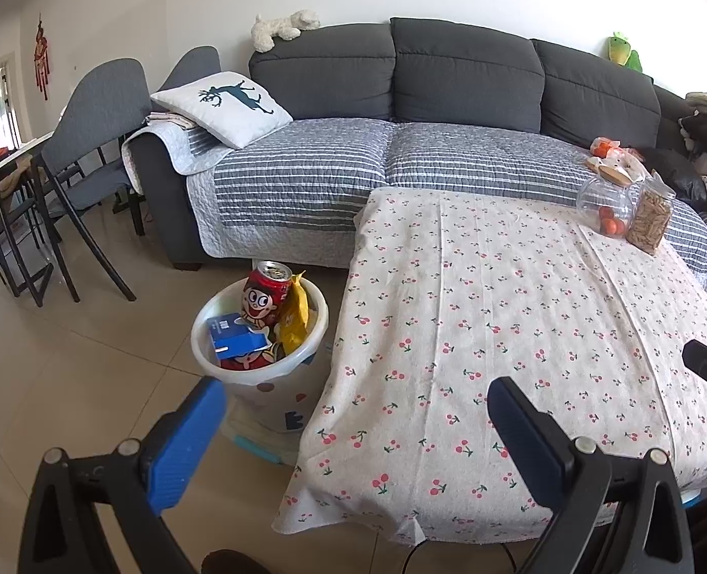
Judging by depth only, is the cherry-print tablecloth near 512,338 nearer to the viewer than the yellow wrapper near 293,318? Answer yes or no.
yes

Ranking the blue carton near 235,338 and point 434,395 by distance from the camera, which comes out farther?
the blue carton near 235,338

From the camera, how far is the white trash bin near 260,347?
362 millimeters

